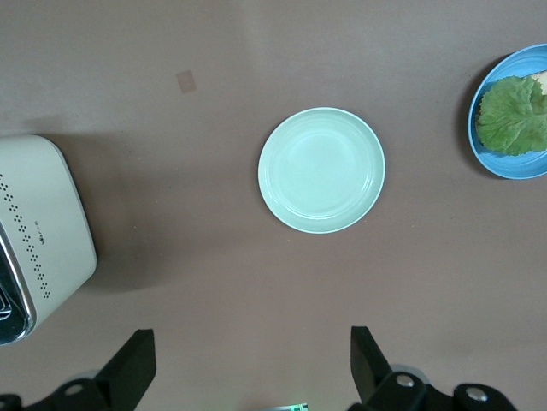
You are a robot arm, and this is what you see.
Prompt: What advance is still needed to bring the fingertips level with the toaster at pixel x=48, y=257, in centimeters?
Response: In the gripper's forward direction, the gap from the tips to the toaster at pixel x=48, y=257 measures 26.8 centimeters.

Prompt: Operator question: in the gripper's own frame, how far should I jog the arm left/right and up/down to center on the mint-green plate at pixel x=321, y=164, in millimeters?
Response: The alignment correction needed for the mint-green plate at pixel x=321, y=164 in the gripper's frame is 82 millimeters to the right and 100 millimeters up.

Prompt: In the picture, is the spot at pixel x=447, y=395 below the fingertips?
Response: Yes.

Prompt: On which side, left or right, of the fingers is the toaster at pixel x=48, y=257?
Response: With respect to the fingers, the toaster at pixel x=48, y=257 is located on the left.

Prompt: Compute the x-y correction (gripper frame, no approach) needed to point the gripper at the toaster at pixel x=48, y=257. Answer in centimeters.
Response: The alignment correction needed for the toaster at pixel x=48, y=257 in gripper coordinates is 29.1 centimeters to the left and 2.5 centimeters down.

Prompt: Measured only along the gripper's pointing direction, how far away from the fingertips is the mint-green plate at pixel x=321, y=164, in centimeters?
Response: The forward offset of the mint-green plate at pixel x=321, y=164 from the gripper's fingertips along the gripper's pointing direction is 37.6 centimeters.

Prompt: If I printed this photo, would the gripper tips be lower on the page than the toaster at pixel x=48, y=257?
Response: Yes.

